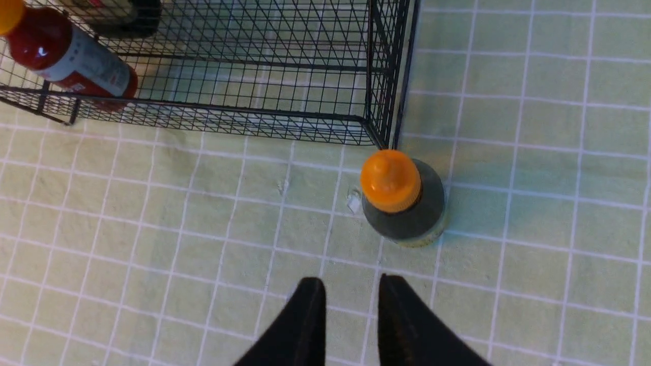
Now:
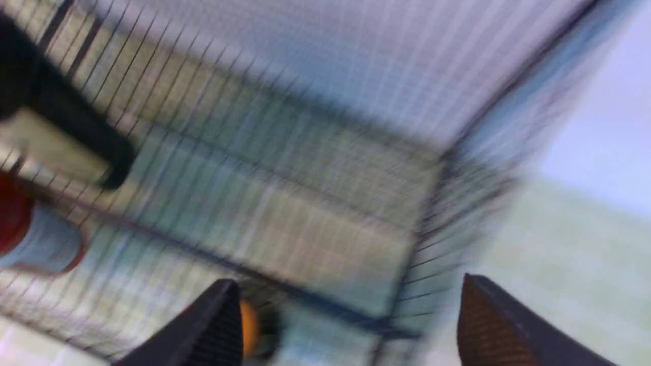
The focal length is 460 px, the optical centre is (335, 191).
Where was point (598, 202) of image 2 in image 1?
out of view
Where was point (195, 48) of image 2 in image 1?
out of view
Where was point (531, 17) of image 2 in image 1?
out of view
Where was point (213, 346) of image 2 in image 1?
on the gripper
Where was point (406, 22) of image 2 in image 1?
out of view
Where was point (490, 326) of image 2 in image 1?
on the gripper
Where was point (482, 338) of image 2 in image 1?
on the gripper
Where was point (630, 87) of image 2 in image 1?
out of view
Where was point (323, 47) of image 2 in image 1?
out of view
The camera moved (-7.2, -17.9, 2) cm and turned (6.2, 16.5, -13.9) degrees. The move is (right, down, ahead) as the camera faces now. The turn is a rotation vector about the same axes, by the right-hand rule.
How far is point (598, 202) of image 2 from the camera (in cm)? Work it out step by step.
Match in image 1: out of view, so can't triangulate
Depth by eye ≈ 38.5 cm
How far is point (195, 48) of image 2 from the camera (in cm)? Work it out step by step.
Match in image 1: out of view, so can't triangulate
Depth by eye ≈ 40.6 cm
